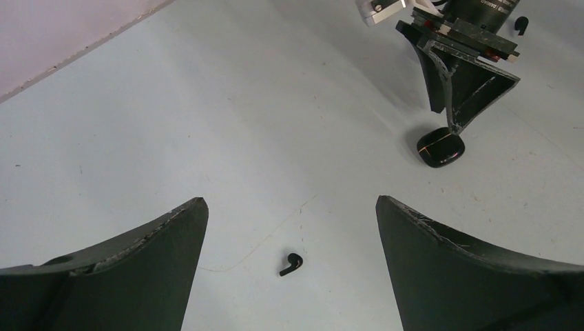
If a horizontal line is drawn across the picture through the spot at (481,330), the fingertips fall above it.
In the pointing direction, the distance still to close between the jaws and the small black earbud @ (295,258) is 5.5 centimetres.
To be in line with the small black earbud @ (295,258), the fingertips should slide 0.3 centimetres right.
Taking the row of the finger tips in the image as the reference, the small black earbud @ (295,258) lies below it.
